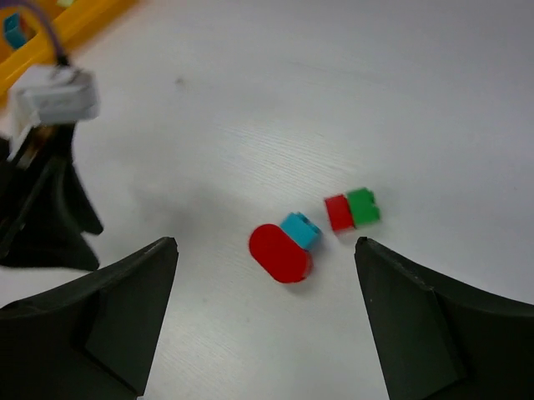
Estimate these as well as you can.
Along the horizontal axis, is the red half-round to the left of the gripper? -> No.
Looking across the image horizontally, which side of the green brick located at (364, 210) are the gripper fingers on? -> left
